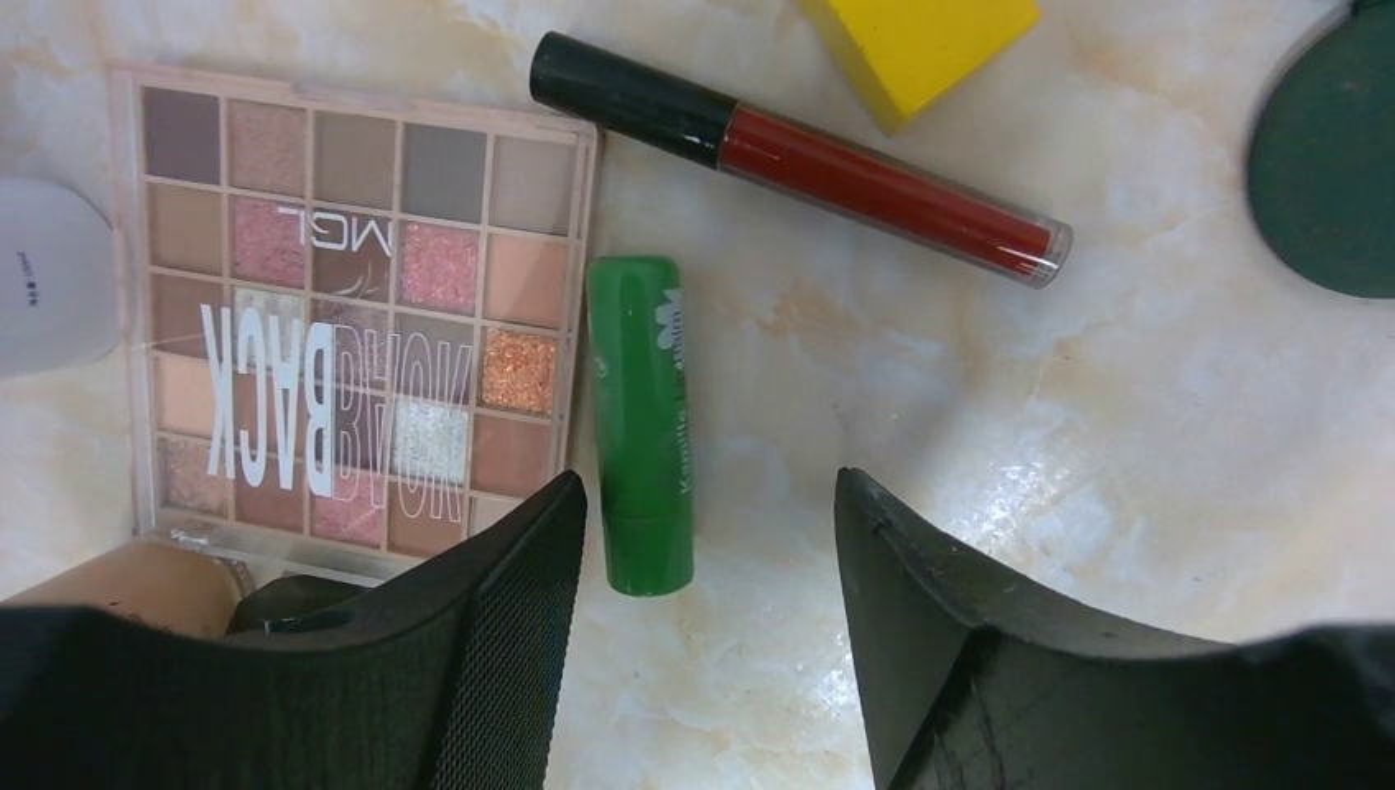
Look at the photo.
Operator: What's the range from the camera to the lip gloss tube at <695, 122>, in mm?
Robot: Somewhere near 129 mm.
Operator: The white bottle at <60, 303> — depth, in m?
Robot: 0.150 m, roughly.
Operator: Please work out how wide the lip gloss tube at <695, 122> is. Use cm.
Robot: 1.2 cm wide.
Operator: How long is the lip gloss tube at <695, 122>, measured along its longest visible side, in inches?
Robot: I make the lip gloss tube at <695, 122> about 4.1 in.
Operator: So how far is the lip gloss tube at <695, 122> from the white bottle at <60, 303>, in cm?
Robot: Around 14.0 cm.
